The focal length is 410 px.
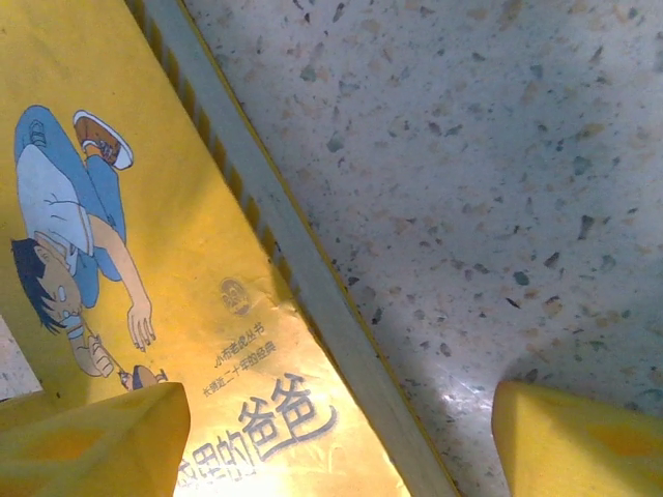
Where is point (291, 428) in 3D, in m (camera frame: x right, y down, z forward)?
(-0.011, 0.045, 0.103)

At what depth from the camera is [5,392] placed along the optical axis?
0.676ft

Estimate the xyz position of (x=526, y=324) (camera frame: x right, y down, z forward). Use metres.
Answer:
(0.041, 0.015, 0.086)

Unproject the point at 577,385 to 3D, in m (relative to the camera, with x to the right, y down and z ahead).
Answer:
(0.051, 0.028, 0.084)

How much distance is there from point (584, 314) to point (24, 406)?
0.668 ft

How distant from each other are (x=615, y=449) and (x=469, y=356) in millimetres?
32

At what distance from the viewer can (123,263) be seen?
0.386 feet

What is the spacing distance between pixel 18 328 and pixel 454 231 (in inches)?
6.71

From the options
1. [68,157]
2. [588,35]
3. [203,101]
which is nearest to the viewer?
[588,35]

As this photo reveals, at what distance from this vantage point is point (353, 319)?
10.0 centimetres

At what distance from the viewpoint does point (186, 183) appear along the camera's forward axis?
0.10m

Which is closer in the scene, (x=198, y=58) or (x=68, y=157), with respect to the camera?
(x=198, y=58)

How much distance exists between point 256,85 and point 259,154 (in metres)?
0.02

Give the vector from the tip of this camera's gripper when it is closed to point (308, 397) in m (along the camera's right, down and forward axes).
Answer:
(-0.007, 0.000, 0.005)

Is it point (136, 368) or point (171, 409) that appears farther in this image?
point (136, 368)

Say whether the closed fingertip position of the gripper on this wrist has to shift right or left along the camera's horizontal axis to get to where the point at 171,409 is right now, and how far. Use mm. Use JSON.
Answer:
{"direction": "left", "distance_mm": 36}

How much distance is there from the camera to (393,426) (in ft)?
0.31

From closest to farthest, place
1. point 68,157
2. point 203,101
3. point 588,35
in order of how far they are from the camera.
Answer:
point 588,35
point 203,101
point 68,157

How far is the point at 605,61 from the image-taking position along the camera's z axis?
0.07 m

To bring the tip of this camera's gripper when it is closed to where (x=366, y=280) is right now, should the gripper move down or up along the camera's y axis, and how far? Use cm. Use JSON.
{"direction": "up", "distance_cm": 2.8}

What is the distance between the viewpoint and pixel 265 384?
0.340ft

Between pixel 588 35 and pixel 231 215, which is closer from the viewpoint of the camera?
pixel 588 35

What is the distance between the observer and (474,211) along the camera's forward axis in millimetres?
85

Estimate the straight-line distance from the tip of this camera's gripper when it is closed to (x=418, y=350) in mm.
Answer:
23

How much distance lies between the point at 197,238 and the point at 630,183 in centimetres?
9.2

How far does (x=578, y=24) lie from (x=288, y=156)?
0.06 metres

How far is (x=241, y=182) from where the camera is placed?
9.1 centimetres
